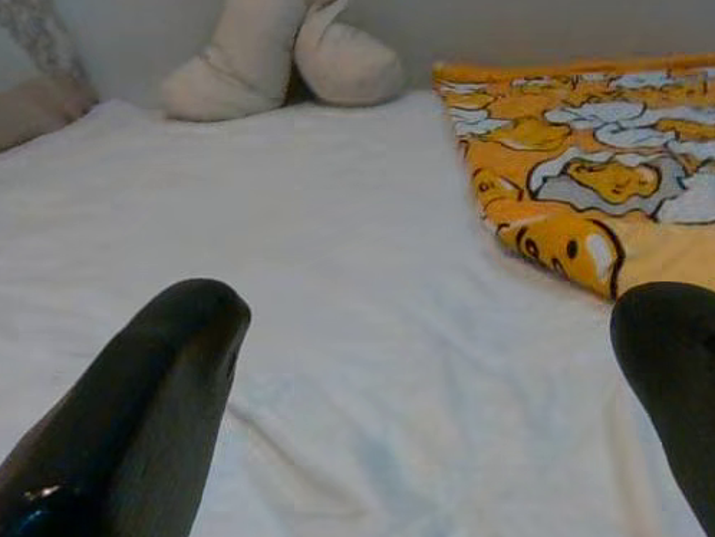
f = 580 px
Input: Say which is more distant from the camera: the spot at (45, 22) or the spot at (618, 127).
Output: The spot at (45, 22)
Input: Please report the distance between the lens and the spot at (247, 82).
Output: 107.2 cm
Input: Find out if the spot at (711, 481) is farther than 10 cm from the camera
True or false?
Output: False
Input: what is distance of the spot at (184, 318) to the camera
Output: 8.6 cm
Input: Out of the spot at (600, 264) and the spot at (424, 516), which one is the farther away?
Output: The spot at (600, 264)
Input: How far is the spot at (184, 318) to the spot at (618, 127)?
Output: 82.9 cm
